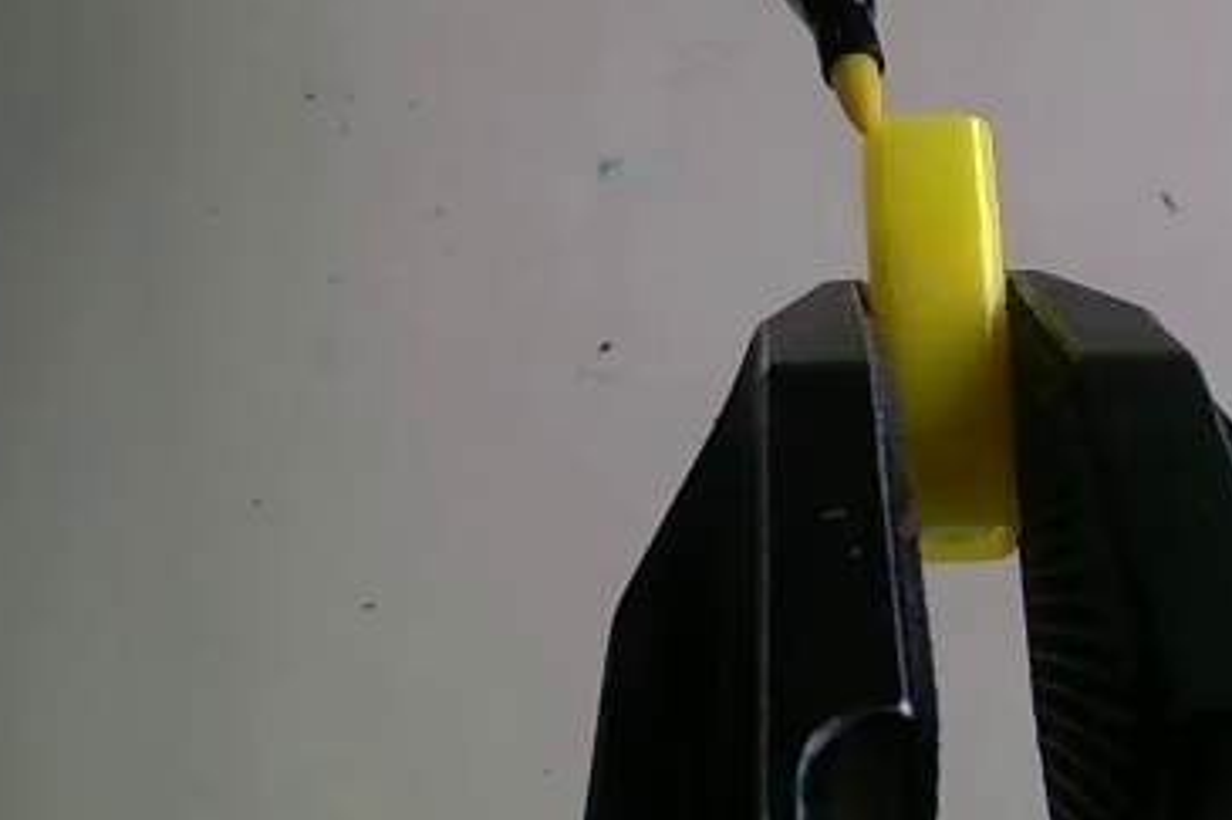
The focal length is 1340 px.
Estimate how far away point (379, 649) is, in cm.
19.1
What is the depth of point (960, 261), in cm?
9.5
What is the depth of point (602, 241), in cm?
23.0
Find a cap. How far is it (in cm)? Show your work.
Location: (940, 332)
Edges: (927, 116), (955, 561)
Apparent size = √((955 - 927)² + (561 - 116)²) = 446 px
Actual size ≈ 3.2 cm
Distance = focal length · actual size / apparent size = 1340 · 3.2 / 446 = 9.6 cm
